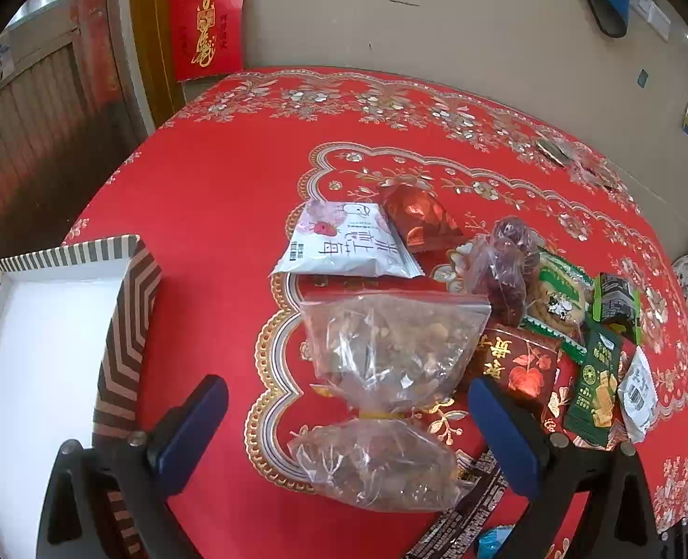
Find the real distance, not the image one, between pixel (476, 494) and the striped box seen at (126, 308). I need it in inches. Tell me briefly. The estimated distance from the striped box seen at (126, 308) to pixel (476, 494) is 7.7 in.
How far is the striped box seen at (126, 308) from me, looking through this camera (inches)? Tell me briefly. The estimated depth of the striped box seen at (126, 308) from the camera is 4.6 in.
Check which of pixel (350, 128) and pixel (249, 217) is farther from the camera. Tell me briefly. Comparing pixel (350, 128) with pixel (249, 217), the object at greater depth is pixel (350, 128).
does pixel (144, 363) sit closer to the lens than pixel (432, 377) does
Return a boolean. False
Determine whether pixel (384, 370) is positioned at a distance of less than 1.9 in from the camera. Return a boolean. False
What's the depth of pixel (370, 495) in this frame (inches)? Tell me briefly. The camera sees pixel (370, 495) at a depth of 3.2 in.
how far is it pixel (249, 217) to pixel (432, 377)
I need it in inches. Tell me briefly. The distance of pixel (249, 217) from pixel (432, 377) is about 6.2 in.
